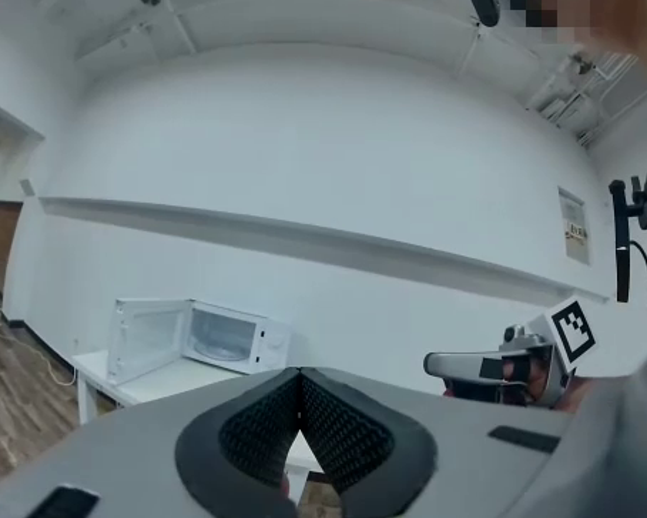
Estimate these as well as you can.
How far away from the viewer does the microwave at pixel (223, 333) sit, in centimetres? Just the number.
99.9
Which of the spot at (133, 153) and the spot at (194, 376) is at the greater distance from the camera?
spot at (133, 153)
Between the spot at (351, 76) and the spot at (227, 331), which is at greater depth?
spot at (351, 76)
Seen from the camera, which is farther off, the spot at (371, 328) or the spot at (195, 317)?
spot at (371, 328)
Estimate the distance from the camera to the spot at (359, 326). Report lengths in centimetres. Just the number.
116.1
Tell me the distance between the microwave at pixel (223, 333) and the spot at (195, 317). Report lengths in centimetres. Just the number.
21.2
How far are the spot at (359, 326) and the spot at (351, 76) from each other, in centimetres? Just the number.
170.7
